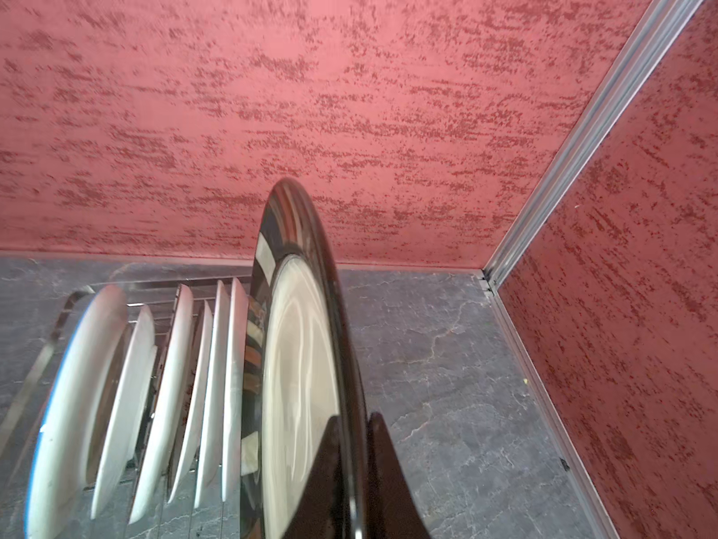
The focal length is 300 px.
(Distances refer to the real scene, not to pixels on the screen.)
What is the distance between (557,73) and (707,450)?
455 millimetres

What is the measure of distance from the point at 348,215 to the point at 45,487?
0.456 metres

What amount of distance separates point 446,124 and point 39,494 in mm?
544

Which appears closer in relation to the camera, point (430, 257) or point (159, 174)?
point (159, 174)

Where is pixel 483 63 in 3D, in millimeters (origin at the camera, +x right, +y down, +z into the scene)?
(163, -253, 395)

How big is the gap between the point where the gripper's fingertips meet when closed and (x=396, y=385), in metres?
0.394

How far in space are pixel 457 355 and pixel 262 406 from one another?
0.385 metres

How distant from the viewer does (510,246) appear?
2.069ft

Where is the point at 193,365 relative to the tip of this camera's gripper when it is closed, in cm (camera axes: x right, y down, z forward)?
(-14.1, 3.0, 16.6)

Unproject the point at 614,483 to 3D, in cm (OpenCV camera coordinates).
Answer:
(35.8, 28.1, 44.4)

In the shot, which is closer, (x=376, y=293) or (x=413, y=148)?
(x=413, y=148)

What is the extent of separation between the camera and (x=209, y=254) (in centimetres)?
57.5

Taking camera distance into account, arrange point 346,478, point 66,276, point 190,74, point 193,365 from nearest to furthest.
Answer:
point 346,478, point 193,365, point 190,74, point 66,276

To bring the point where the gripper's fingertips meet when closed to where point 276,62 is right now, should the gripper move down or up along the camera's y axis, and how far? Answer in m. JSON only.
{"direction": "up", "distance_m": 0.286}

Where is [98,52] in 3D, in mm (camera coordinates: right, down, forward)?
(-301, -235, 334)

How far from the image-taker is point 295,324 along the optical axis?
16.8 cm

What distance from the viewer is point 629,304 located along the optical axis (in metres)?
0.426

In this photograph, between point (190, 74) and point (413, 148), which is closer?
point (190, 74)

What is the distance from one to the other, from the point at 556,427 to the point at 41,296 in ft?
2.816

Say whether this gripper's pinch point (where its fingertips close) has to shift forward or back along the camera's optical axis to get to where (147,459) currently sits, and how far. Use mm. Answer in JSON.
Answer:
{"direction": "forward", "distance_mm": 125}

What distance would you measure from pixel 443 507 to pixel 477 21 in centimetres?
55.1

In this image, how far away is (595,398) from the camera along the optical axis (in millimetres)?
471

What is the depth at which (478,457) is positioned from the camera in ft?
1.386

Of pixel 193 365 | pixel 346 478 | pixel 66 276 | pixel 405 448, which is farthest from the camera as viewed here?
pixel 66 276

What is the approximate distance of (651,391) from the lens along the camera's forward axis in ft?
1.311

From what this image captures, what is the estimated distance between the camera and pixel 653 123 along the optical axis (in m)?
0.400

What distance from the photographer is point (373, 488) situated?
0.067m
